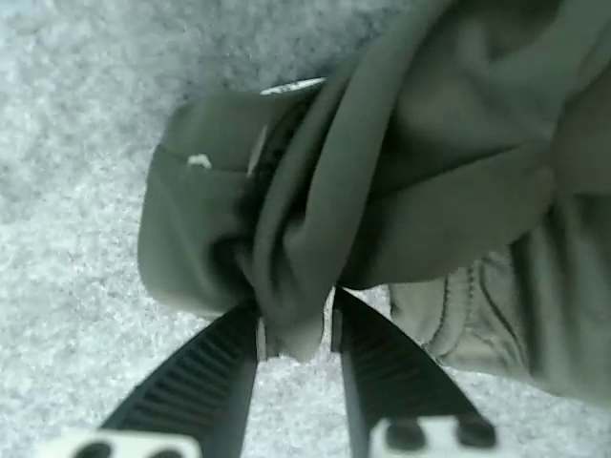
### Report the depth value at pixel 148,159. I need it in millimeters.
The depth is 128 millimeters.

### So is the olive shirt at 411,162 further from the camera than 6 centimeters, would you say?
yes

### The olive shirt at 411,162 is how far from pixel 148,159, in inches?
Around 3.0 inches.

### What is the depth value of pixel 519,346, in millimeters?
Its depth is about 133 millimeters.

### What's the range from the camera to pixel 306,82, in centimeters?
That's 11.7 centimeters.

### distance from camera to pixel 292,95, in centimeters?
About 10.5 centimeters from the camera.

